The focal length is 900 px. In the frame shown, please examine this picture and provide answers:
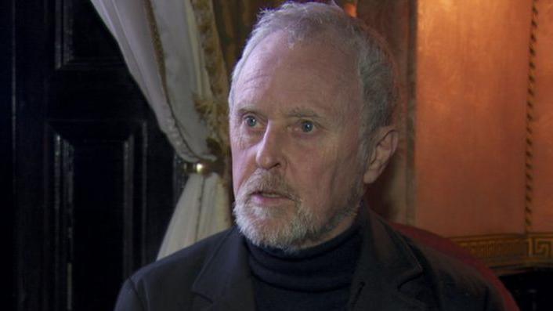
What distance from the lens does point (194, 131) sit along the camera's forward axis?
281cm

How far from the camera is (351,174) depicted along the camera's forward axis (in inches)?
75.0

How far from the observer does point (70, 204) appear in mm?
3178

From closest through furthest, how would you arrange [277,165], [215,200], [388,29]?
1. [277,165]
2. [215,200]
3. [388,29]

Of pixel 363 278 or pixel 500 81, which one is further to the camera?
pixel 500 81

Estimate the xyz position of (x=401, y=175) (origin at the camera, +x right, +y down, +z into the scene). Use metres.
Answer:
(0.49, 0.08, 3.55)

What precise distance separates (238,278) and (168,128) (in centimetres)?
100

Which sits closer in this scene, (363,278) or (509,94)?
(363,278)

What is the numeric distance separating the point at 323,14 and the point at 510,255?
7.79 feet

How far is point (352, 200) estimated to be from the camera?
76.1 inches

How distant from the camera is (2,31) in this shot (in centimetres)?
320

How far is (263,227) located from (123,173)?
143cm

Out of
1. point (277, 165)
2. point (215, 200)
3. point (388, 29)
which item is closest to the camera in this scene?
point (277, 165)

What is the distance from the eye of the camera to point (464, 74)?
373cm

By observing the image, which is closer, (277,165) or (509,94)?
(277,165)

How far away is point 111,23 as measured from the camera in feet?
8.89

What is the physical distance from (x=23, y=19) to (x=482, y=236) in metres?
2.06

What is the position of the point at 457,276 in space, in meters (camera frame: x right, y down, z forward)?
(0.39, 0.26, 1.95)

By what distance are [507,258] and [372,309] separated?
2.28m

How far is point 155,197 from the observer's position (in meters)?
3.09

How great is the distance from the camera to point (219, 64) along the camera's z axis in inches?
109

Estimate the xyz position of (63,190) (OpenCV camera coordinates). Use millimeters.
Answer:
(-752, 125, 3195)

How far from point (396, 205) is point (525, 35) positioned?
1094 mm
